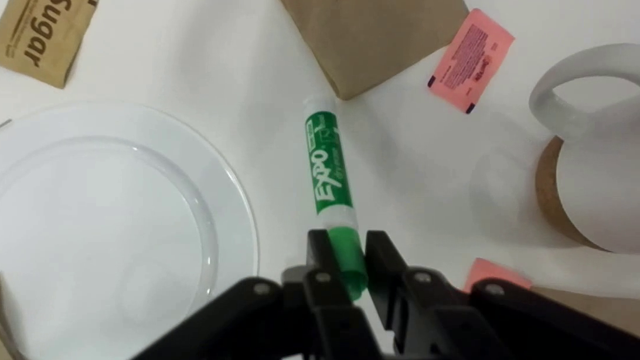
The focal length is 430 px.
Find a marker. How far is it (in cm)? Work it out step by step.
Position in the image: (330, 175)
Edge pixels: (314, 203), (351, 196)
Size in pixels = sqrt((351 - 314)^2 + (203 - 196)^2) = 38 px
Actual size: about 1.6 cm
Depth = focal length * actual size / size in pixels = 430 * 1.6 / 38 = 18.1 cm
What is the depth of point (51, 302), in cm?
24.0
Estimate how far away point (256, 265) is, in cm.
25.5
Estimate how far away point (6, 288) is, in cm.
23.8
